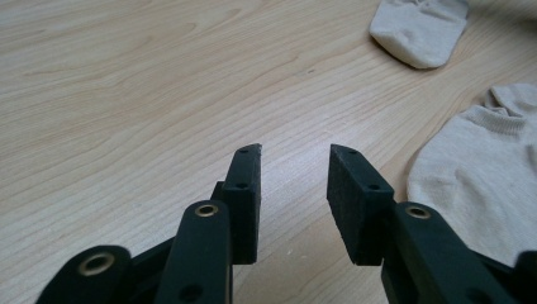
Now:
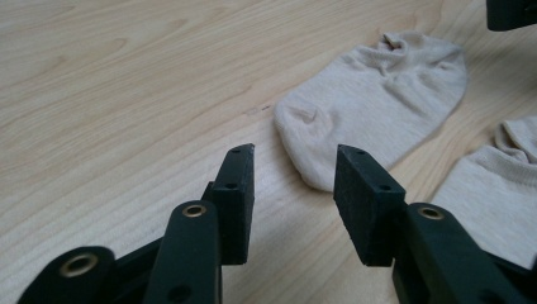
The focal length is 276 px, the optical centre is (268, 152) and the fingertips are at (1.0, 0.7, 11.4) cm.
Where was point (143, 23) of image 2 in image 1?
[207, 12]
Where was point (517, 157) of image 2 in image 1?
[499, 112]
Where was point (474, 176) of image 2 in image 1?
[463, 128]
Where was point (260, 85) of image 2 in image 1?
[304, 55]
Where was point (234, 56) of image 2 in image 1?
[282, 35]
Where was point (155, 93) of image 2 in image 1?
[223, 61]
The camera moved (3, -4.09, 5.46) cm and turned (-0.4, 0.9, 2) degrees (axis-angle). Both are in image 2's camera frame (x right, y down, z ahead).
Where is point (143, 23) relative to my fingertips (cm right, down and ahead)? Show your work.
Match in image 1: (207, 12)
Lens distortion: small
Corrected for the turn = (207, 12) rotated by (0.4, -0.9, -2) degrees = (197, 11)
Disparity in x = 197 − 143 = 54 px
Pixels from centre = 197 − 268 = -71 px
Depth = (focal length × move right − pixels from centre × move ahead) / disparity = (276 × 3 − (-71) × 5.46) / 54 = (828 − (-387.66)) / 54 = 1215.66 / 54 = 22.5 cm
Right of the camera ≈ -10.3 cm
Down from the camera ≈ -10.7 cm
Offset = (right, down, depth) − fingertips = (-10.3, -10.7, 22.5) − (1.0, 0.7, 11.4) = (-11.3, -11.4, 11.1) cm
Is that point where the fingertips would close? no
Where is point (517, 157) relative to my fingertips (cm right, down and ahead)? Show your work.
Match in image 1: (499, 112)
Lens distortion: small
Corrected for the turn = (499, 112) rotated by (0.4, -0.9, -2) degrees = (490, 103)
Disparity in y = 103 − 157 = -54 px
Pixels from centre = 103 − 152 = -49 px
Depth = (focal length × move down − pixels from centre × move ahead) / disparity = (276 × (-4.09) − (-49) × 5.46) / (-54) = (-1128.84 − (-267.54)) / (-54) = -861.3 / (-54) = 15.9 cm
Right of the camera ≈ 14.5 cm
Down from the camera ≈ 0.3 cm
Offset = (right, down, depth) − fingertips = (14.5, 0.3, 15.9) − (1.0, 0.7, 11.4) = (13.5, -0.4, 4.5) cm
Is that point where the fingertips would close? no
